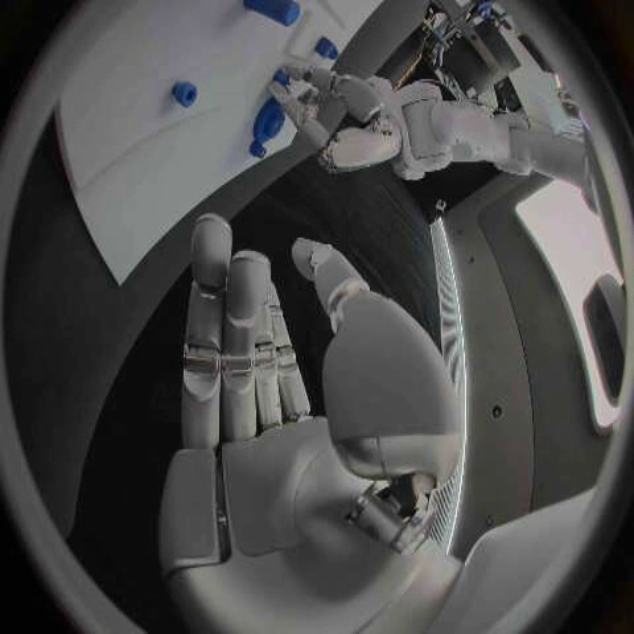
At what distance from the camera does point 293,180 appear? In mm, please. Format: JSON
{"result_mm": 1023}
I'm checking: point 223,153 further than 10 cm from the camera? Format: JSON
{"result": true}
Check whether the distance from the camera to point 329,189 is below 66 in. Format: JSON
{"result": true}
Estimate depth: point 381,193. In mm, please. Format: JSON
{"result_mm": 1583}
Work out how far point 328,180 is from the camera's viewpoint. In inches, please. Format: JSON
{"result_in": 46.7}
